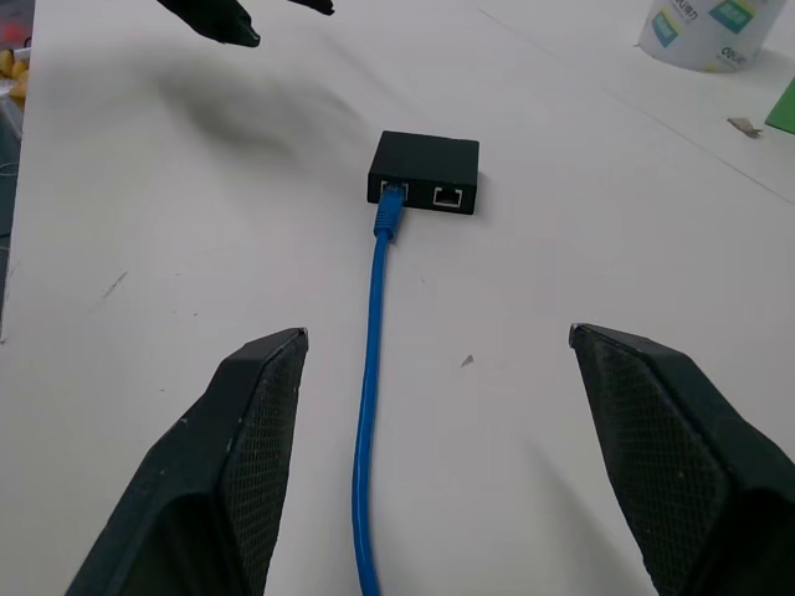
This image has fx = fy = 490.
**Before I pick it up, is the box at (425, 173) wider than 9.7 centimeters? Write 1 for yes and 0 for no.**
0

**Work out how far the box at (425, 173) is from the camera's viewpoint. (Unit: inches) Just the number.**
9.7

